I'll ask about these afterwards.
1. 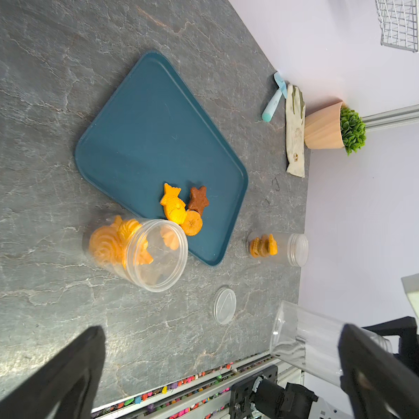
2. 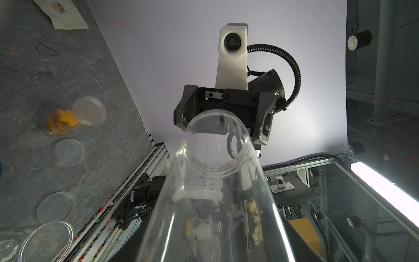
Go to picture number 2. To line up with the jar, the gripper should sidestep left.
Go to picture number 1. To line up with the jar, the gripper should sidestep right.
